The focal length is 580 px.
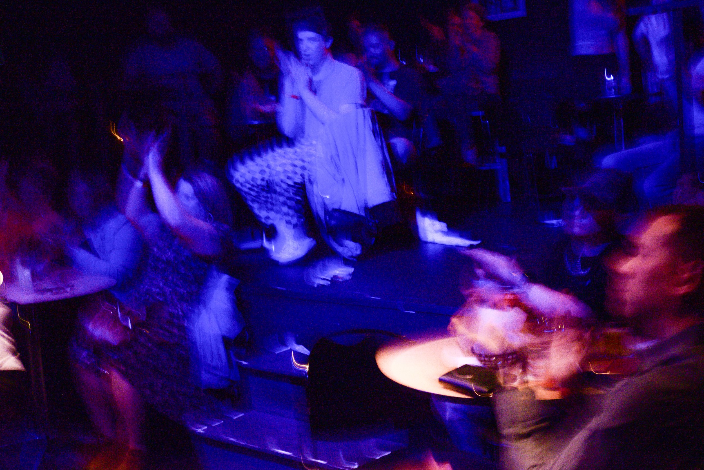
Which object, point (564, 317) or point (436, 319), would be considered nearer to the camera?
point (564, 317)

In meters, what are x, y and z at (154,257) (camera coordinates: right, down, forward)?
(-1.10, 0.13, 3.24)

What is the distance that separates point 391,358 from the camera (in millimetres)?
1891

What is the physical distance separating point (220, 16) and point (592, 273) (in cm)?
331

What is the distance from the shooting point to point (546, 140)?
143 inches

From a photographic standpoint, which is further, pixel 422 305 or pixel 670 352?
pixel 422 305

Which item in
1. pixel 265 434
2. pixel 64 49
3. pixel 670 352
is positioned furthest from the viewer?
pixel 64 49

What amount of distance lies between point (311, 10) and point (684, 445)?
370 cm

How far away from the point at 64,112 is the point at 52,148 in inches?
11.6

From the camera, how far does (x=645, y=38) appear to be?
326 cm

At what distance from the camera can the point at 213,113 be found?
434 cm

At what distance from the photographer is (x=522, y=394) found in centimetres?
146

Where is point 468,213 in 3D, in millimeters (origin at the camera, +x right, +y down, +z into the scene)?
(784, -144, 3914)

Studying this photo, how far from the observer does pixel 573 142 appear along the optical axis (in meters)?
3.52

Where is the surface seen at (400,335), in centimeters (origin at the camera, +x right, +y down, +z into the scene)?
(20, 41, 236)

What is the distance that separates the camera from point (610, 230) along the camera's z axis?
243 centimetres

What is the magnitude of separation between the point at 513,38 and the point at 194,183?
212 cm

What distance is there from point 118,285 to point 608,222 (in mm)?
2548

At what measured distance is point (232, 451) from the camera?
10.4 feet

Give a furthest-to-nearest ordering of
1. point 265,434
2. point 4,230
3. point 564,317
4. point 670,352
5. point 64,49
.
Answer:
point 64,49
point 4,230
point 265,434
point 564,317
point 670,352

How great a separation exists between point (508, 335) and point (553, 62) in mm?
2429

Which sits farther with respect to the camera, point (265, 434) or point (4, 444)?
point (4, 444)

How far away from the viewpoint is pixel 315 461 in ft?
9.21
